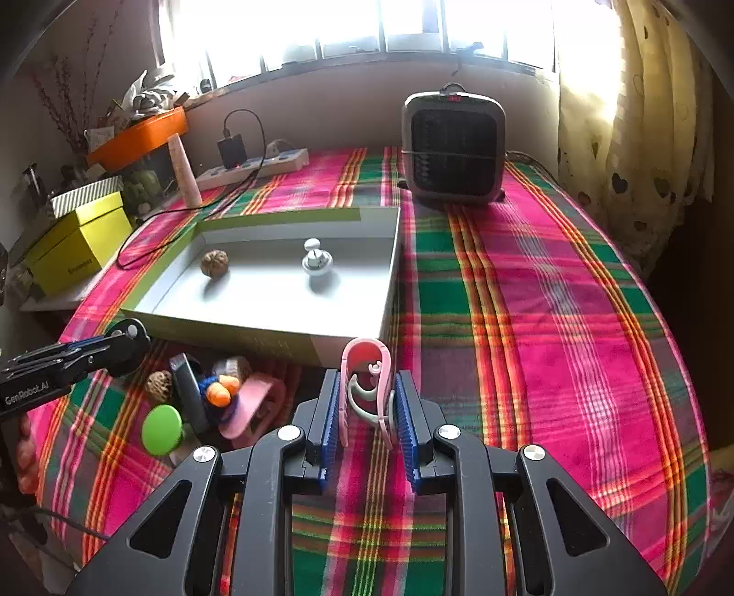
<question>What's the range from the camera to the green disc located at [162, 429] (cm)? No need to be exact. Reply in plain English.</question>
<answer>Looks like 12cm.</answer>
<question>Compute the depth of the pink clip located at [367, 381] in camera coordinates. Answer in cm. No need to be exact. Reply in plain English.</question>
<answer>That's 12cm.</answer>
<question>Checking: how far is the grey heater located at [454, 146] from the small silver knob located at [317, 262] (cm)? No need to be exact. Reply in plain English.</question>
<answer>Roughly 19cm in a straight line.</answer>
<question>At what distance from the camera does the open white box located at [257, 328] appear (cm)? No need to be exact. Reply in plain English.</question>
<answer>Roughly 15cm from the viewpoint.</answer>
